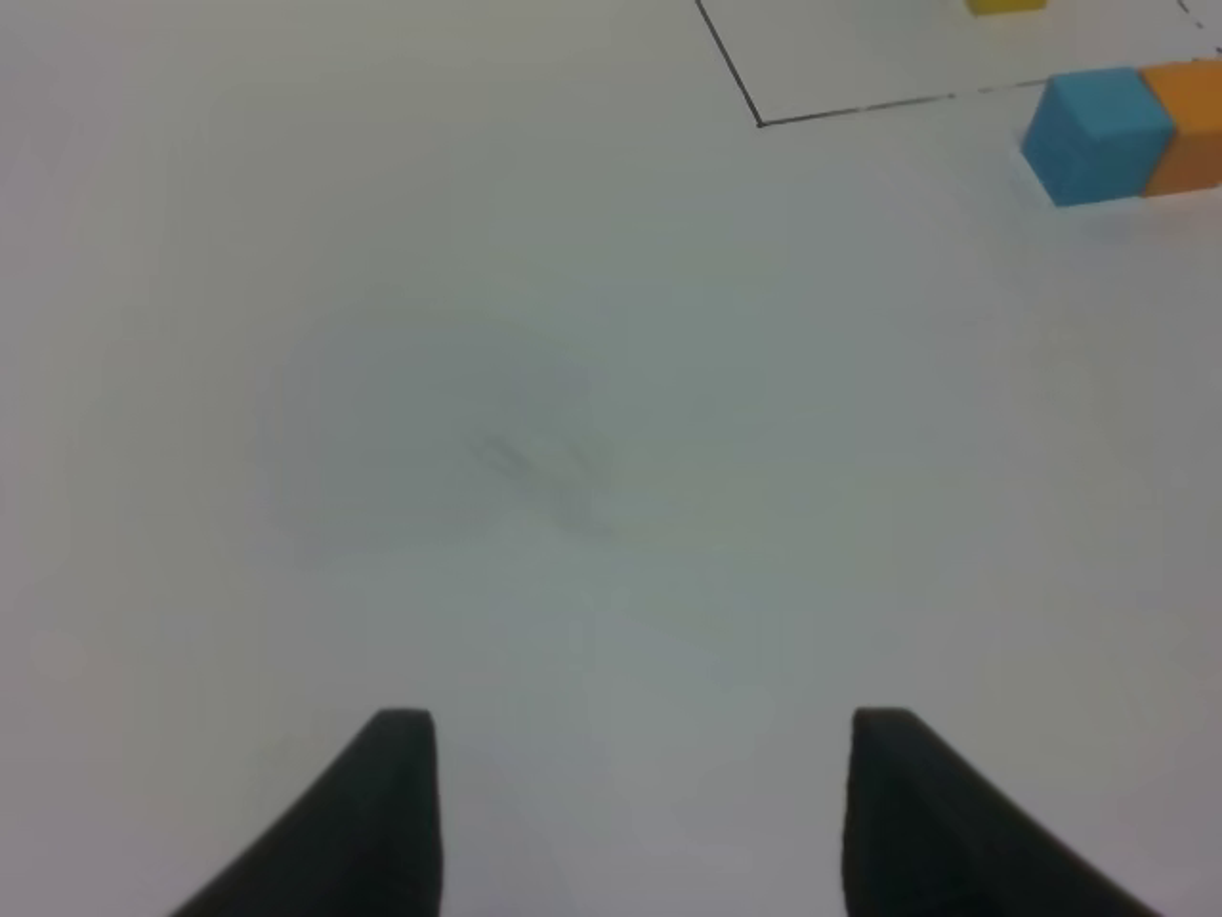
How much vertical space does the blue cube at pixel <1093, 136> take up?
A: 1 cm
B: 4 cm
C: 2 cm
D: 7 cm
B
